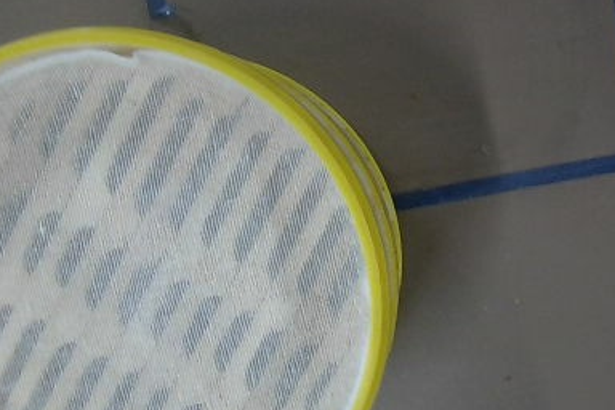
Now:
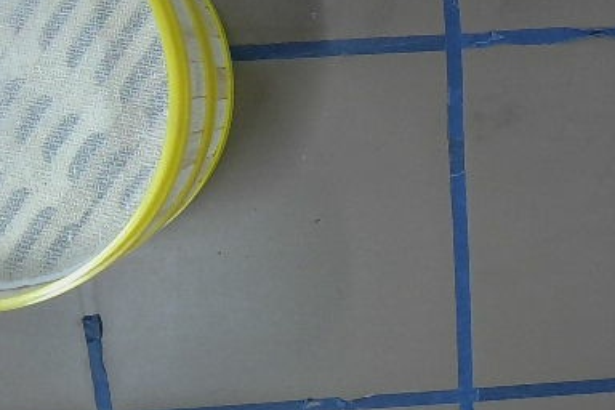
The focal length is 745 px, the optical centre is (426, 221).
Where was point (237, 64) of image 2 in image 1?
[402, 215]
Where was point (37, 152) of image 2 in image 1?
[208, 362]
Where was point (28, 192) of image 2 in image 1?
[201, 408]
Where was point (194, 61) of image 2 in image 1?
[385, 242]
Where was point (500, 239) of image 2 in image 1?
out of view
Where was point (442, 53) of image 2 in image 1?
out of view
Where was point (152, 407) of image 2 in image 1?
out of view
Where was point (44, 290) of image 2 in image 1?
out of view
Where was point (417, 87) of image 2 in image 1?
[610, 214]
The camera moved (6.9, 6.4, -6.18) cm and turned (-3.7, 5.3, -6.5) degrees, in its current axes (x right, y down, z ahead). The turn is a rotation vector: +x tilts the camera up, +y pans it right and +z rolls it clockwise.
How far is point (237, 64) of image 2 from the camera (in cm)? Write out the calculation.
In image 1: (402, 215)
Lens distortion: small
Without the rotation = (402, 215) rotated by (3.7, -5.3, 6.5) degrees = (336, 160)
Disparity in x = 336 - 237 = 99 px
Pixels from centre = 336 - 426 = -90 px
Depth = (focal length × move right - pixels from centre × move ahead) / disparity = (745 × 6.9 - (-90) × (-6.18)) / 99 = (5140.5 - 556.2) / 99 = 4584.3 / 99 = 46.3 cm
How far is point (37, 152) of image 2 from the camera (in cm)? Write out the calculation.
In image 1: (208, 362)
Lens distortion: small
Without the rotation = (208, 362) rotated by (3.7, -5.3, 6.5) degrees = (121, 287)
Disparity in y = 287 - 152 = 135 px
Pixels from centre = 287 - 221 = 66 px
Depth = (focal length × move down - pixels from centre × move ahead) / disparity = (745 × 6.4 - 66 × (-6.18)) / 135 = (4768 - (-407.88)) / 135 = 5175.88 / 135 = 38.3 cm
